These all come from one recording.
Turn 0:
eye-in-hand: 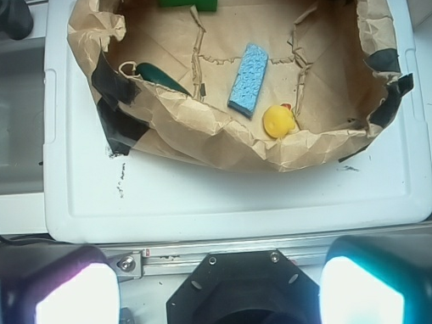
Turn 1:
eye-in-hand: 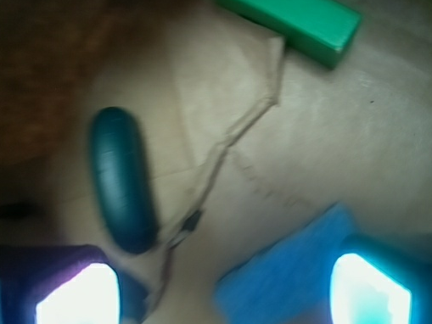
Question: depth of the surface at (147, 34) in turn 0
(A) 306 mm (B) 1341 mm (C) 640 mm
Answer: (A)

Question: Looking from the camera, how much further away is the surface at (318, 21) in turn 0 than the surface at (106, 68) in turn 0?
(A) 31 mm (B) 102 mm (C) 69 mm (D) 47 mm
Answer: (B)

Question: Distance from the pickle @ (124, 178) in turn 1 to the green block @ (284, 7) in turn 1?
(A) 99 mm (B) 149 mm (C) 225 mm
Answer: (A)

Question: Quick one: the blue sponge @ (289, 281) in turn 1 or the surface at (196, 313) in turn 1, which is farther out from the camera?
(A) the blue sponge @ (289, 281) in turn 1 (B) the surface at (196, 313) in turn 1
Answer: (B)

